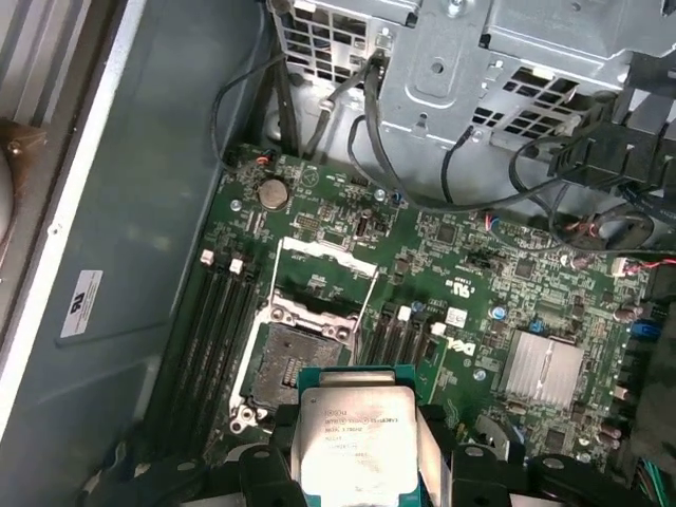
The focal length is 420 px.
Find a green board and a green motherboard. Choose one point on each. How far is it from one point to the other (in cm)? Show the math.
Green board: at (428, 258), depth ≈ 29.0 cm
Green motherboard: at (512, 335), depth ≈ 28.6 cm
Offset in the image plane ≈ 7.8 cm
Depth offset = 29.0 − 28.6 = 0.4 cm
Distance = √(offset in the image plane² + depth offset²) = √(7.8² + 0.4²) = 7.8 cm
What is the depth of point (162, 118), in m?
0.203
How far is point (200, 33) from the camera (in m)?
0.212
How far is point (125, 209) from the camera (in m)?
0.194
